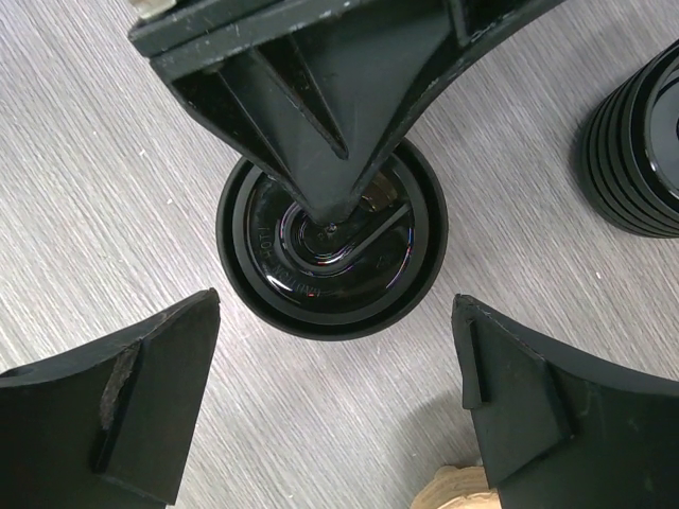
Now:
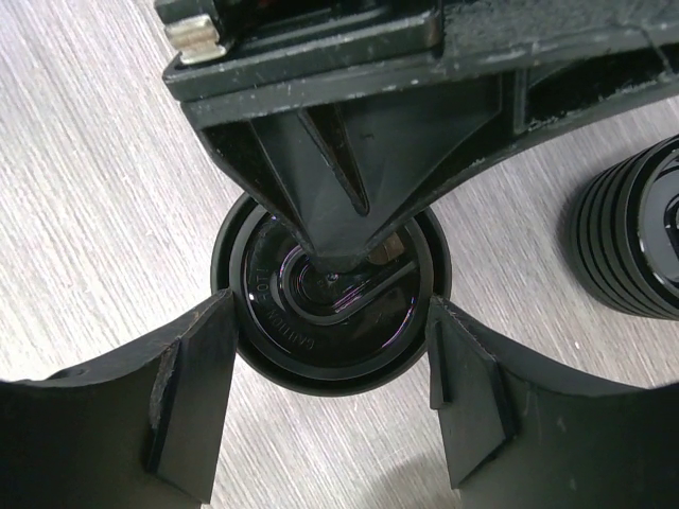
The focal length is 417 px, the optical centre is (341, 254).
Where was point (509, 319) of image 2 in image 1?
[526, 255]
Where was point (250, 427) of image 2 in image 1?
[281, 375]
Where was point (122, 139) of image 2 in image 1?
[135, 115]
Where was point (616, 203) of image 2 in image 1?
[622, 118]
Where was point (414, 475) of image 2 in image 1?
[440, 411]
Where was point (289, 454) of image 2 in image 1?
[319, 398]
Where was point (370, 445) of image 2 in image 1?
[396, 386]
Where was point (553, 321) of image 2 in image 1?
[571, 253]
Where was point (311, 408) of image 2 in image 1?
[336, 354]
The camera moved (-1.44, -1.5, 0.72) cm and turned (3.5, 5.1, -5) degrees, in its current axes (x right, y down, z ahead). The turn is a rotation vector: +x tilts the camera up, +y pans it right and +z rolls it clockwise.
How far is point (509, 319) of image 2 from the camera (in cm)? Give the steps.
In image 1: (526, 255)
Lens distortion: small
Without the rotation = (526, 255) rotated by (-3.5, -5.1, 5) degrees = (482, 294)
Shift in x = 482 - 509 = -27 px
Pixels from centre = 482 - 341 = 141 px
Depth = (focal length * move right - pixels from centre * move ahead) / shift = (417 * (-1.44) - 141 * 0.72) / (-27) = (-600.48 - 101.52) / (-27) = -702 / (-27) = 26.0 cm
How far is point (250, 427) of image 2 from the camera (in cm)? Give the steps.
In image 1: (281, 375)
Lens distortion: small
Without the rotation = (281, 375) rotated by (-3.5, -5.1, 5) degrees = (229, 398)
Shift in y = 398 - 427 = -29 px
Pixels from centre = 398 - 254 = 144 px
Depth = (focal length * move down - pixels from centre * move ahead) / shift = (417 * (-1.5) - 144 * 0.72) / (-29) = (-625.5 - 103.68) / (-29) = -729.18 / (-29) = 25.1 cm
